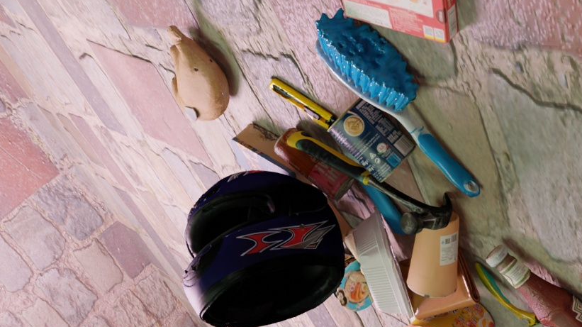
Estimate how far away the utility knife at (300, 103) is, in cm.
107.8
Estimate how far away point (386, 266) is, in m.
1.107
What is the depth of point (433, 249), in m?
0.959
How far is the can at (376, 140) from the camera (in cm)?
94.2
